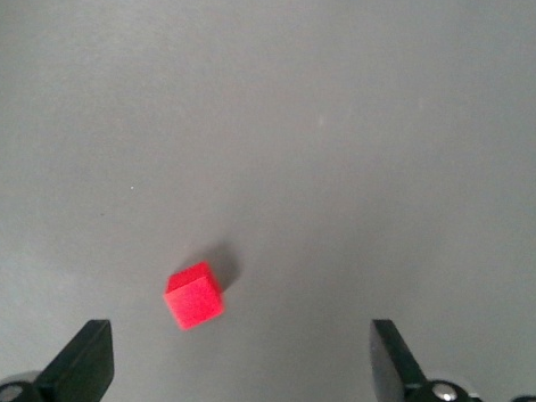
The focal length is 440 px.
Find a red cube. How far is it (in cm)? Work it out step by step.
Position in the image: (194, 297)
Edges: (181, 271), (206, 321)
Apparent span = sqrt((206 - 181)**2 + (321 - 271)**2) = 56 px
Actual span ~ 4.6 cm
Distance = focal length * actual span / apparent span = 440 * 4.6 / 56 = 36.1 cm
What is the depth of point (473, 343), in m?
0.42
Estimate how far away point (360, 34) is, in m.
0.36
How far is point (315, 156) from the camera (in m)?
0.37
